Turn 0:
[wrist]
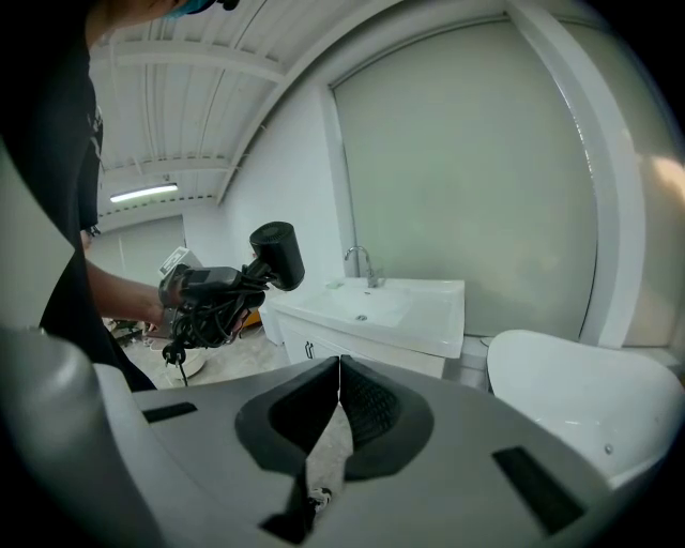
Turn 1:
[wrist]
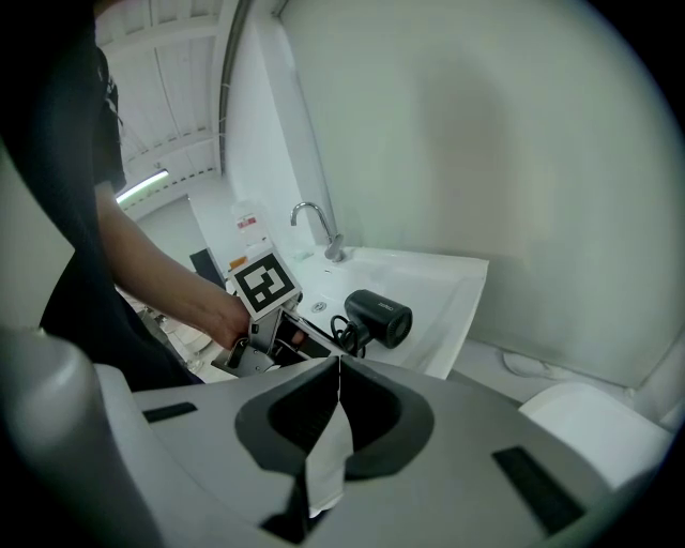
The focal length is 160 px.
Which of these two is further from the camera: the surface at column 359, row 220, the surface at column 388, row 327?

the surface at column 359, row 220

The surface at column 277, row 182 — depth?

about 2.9 feet

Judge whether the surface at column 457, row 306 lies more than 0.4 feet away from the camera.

yes

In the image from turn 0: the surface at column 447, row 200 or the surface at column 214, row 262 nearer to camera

the surface at column 447, row 200

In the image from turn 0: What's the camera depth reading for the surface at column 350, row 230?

about 3.8 feet

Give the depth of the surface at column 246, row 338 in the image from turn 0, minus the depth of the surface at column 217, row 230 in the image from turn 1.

-5.4 feet

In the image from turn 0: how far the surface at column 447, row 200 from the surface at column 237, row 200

about 10.6 feet

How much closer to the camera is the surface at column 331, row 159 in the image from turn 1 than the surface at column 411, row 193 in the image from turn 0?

0.6 feet

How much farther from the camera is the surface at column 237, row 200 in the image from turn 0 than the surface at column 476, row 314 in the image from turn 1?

6.7 feet

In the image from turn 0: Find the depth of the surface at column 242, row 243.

about 8.8 feet

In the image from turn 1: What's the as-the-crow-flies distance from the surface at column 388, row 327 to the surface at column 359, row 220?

about 2.0 feet

